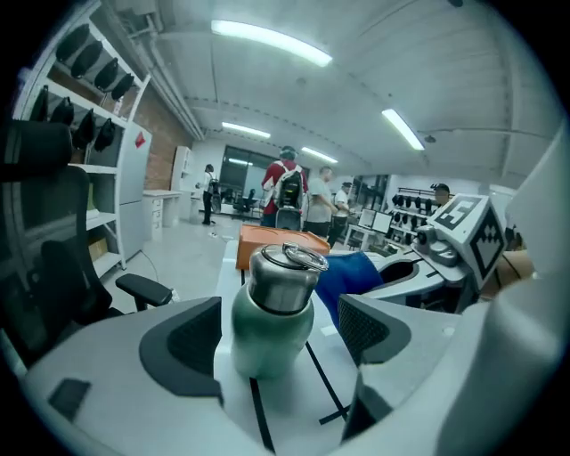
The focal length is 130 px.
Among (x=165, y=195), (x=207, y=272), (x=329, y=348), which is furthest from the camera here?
(x=165, y=195)

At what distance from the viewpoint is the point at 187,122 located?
2501mm

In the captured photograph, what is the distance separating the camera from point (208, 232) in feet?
8.863

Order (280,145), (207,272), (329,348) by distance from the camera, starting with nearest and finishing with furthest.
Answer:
(329,348), (207,272), (280,145)

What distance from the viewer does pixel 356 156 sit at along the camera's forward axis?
3.761 m

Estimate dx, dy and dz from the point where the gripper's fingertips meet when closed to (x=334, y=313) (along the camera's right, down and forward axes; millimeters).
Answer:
(55, 52, 36)

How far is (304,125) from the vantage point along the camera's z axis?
2.896 meters

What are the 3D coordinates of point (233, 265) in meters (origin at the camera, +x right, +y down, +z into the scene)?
(-0.123, 0.089, 0.313)

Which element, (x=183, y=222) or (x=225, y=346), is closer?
(x=225, y=346)

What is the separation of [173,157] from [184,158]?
319 millimetres

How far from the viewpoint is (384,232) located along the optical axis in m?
2.658

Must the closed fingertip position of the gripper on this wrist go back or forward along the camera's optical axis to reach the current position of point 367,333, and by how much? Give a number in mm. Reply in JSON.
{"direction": "back", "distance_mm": 57}

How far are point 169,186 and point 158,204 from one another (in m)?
1.659

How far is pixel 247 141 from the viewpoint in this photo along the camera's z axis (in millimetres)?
4376

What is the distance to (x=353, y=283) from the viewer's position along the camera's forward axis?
5.63 inches

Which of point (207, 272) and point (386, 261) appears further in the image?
point (207, 272)

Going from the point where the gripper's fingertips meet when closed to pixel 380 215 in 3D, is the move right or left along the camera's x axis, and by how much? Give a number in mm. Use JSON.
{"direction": "right", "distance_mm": 2207}

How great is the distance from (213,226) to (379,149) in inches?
189.77

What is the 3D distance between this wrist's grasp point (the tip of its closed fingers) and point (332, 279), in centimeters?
7.0

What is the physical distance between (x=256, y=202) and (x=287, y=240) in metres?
4.569

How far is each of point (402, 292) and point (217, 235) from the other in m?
2.992

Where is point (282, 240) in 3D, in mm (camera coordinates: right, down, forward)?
(-3, 31, 364)

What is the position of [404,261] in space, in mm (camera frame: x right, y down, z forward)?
(161, 42, 141)

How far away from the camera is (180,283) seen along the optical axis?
1141 millimetres

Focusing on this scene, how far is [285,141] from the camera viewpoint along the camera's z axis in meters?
4.009

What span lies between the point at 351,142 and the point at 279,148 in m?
2.784

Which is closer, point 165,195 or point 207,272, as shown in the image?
point 207,272
